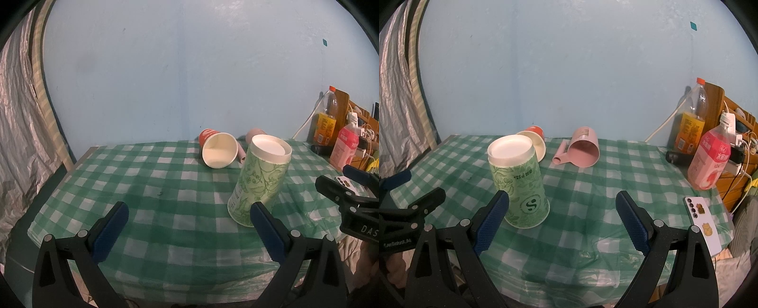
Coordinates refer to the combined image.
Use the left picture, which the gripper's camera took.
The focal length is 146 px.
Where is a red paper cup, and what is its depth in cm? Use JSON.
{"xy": [218, 149], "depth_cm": 37.7}
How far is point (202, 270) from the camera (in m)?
0.152
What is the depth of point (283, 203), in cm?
23.9
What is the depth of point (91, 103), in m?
0.380
